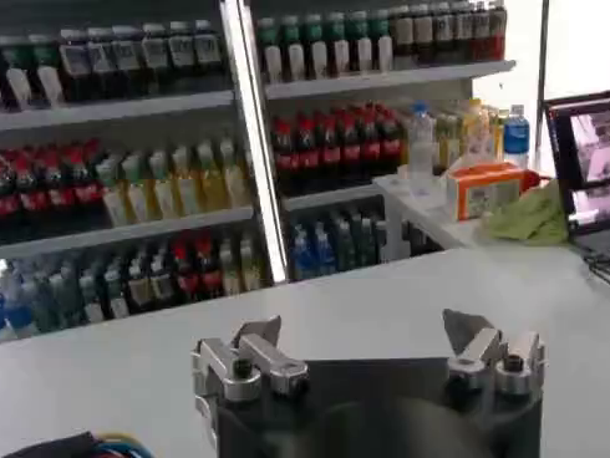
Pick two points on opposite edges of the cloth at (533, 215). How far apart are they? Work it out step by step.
True span ~ 14.0 cm
Opposite edges: (483, 226), (563, 210)
Apparent span = sqrt((563 - 483)**2 + (226 - 210)**2) = 82 px
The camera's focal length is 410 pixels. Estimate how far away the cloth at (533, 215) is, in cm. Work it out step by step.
Distance = focal length * true span / apparent span = 410 * 14.0 / 82 = 70.0 cm
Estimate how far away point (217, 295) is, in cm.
140.0
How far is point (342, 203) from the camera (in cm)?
161.6
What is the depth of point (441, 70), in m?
1.38
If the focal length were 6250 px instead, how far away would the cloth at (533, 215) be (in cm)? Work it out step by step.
Distance = focal length * true span / apparent span = 6250 * 14.0 / 82 = 1067.1 cm
